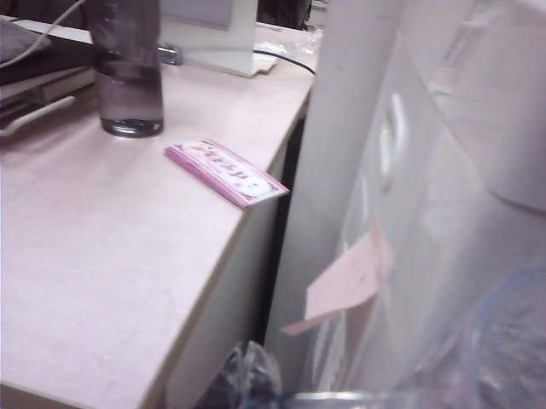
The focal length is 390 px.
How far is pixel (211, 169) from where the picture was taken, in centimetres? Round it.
39 cm
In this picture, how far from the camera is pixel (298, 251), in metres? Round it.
0.51 m
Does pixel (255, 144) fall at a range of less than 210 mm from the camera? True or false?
False
